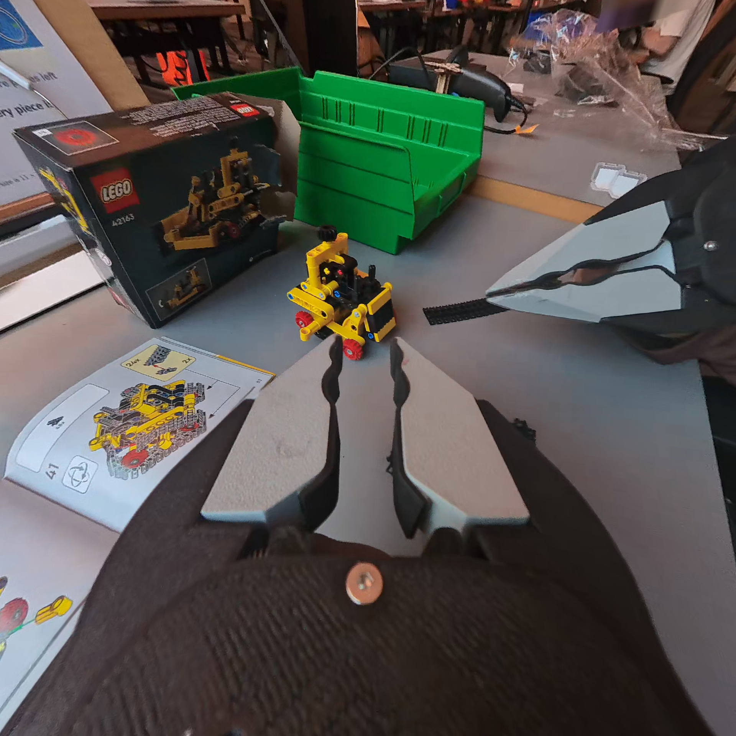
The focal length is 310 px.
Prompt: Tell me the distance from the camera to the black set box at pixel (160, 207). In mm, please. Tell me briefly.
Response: About 196 mm from the camera.

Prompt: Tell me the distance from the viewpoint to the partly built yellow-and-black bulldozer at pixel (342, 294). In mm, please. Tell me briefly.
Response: Around 220 mm.

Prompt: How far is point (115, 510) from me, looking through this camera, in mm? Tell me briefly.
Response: Maybe 159 mm.

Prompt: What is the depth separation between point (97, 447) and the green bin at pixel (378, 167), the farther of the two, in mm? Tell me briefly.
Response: 101 mm behind.

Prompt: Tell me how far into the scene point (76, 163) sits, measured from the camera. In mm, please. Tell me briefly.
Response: Roughly 152 mm.

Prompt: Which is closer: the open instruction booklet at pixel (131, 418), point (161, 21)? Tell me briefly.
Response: Going with the open instruction booklet at pixel (131, 418).

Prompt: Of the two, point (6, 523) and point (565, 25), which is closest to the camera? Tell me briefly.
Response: Looks like point (6, 523).

